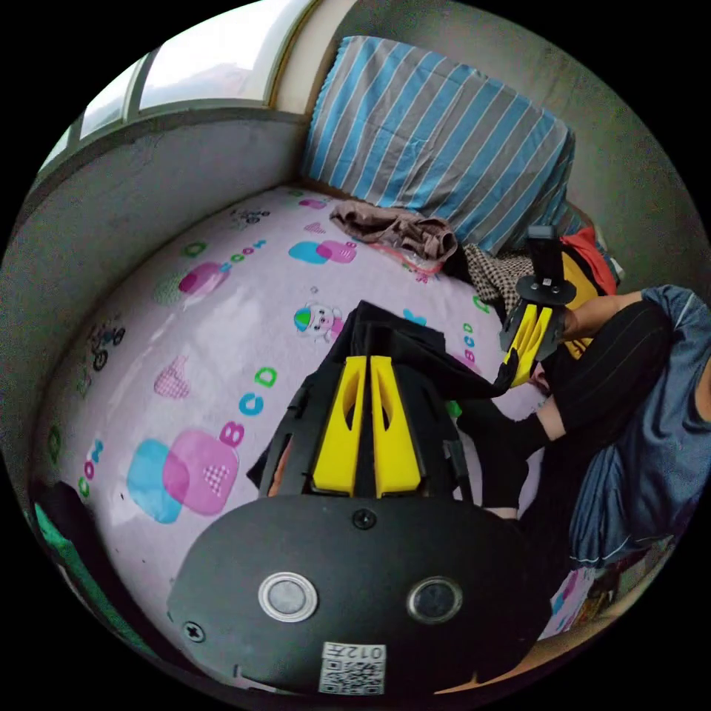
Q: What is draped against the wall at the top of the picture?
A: A blue and grey striped cloth
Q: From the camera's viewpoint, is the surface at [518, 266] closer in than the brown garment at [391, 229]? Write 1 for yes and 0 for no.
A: 0
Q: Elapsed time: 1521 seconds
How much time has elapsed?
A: 1521 seconds
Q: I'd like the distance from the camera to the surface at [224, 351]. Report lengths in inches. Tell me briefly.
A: About 14.1 inches.
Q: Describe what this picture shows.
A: A fisheye view from a gripper with yellow fingers shows a person seated on a pale, printed surface, holding a similar gripper and handling dark fabric, with other cloth piled nearby.
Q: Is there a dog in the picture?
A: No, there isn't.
